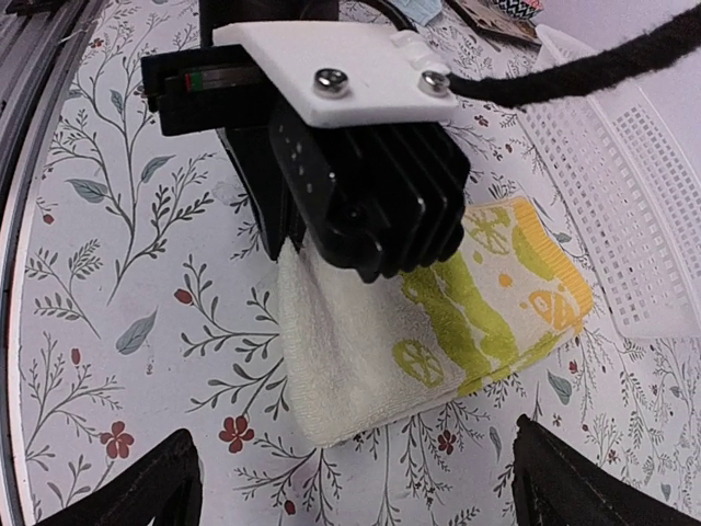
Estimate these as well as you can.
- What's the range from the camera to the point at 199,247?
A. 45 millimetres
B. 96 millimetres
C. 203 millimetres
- C. 203 millimetres
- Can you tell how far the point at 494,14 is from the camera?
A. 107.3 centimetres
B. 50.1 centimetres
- B. 50.1 centimetres
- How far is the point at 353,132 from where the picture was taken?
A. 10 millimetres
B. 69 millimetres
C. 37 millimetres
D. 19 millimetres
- B. 69 millimetres
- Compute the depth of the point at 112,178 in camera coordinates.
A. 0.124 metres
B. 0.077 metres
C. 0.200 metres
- C. 0.200 metres
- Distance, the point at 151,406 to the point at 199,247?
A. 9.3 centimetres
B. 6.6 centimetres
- A. 9.3 centimetres
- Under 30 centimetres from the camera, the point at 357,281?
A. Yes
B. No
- A. Yes
